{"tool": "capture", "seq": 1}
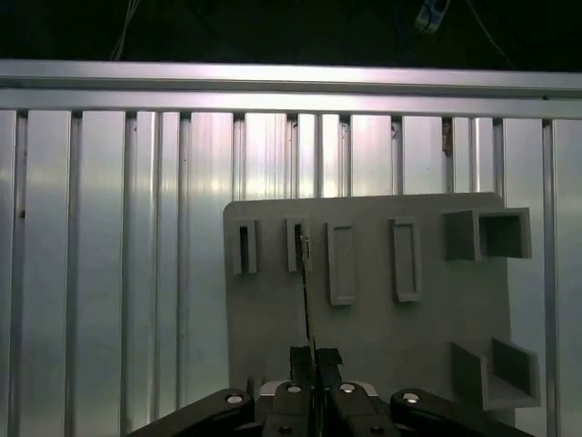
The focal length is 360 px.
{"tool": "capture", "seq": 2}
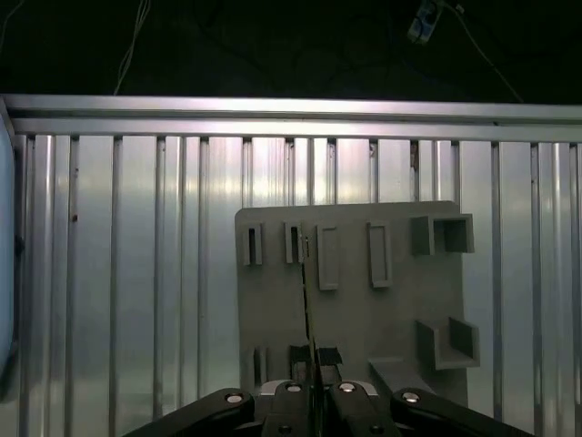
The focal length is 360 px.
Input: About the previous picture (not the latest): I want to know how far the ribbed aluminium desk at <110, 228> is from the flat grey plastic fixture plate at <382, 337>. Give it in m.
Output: 0.213
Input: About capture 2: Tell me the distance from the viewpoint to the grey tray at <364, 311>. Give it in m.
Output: 0.327
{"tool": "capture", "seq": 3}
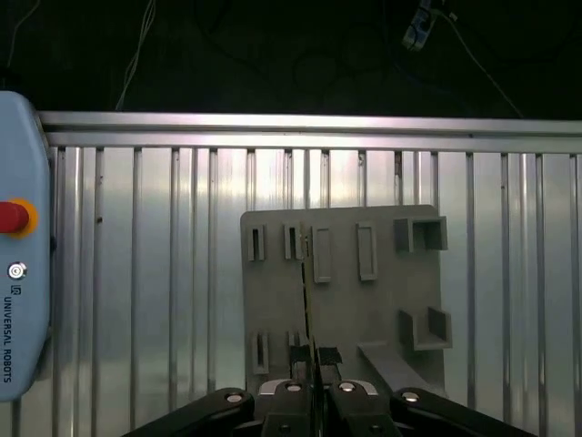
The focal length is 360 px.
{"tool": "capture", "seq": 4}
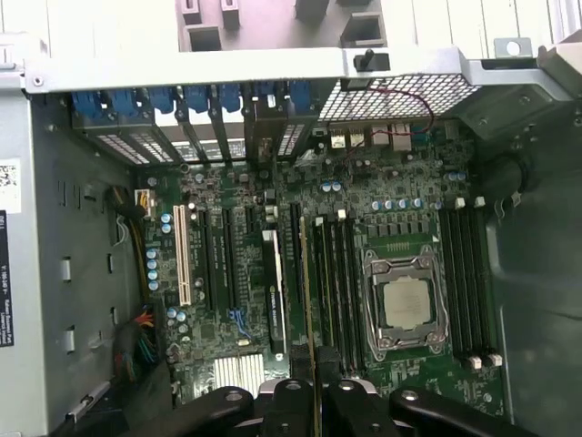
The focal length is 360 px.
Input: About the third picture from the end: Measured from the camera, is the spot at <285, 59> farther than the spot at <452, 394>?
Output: yes
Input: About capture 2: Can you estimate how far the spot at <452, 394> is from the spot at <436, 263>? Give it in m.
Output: 0.121
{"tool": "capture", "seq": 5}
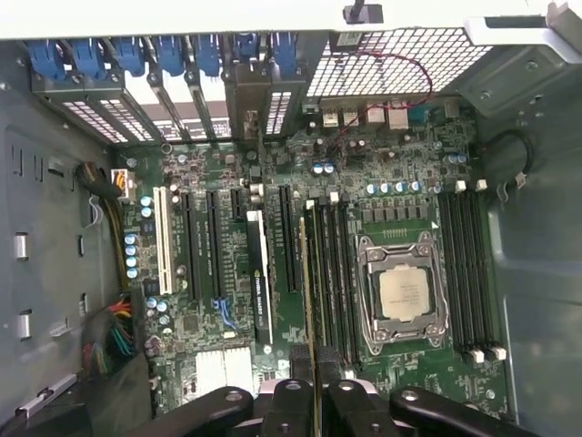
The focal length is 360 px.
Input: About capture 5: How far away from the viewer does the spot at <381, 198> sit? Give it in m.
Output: 0.321
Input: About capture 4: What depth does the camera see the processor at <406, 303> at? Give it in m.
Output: 0.331
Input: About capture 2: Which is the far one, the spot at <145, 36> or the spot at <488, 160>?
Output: spot at <145, 36>
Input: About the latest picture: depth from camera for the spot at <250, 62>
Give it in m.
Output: 0.202
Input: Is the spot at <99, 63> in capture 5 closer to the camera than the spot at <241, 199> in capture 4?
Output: yes
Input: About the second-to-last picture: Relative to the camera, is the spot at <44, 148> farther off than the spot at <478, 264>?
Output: no
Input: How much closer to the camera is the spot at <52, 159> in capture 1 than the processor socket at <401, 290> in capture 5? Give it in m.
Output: 0.047
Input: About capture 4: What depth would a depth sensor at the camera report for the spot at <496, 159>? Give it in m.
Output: 0.320
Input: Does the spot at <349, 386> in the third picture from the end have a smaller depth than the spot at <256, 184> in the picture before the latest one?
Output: yes
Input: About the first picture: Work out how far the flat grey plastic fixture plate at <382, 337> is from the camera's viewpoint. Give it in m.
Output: 0.259
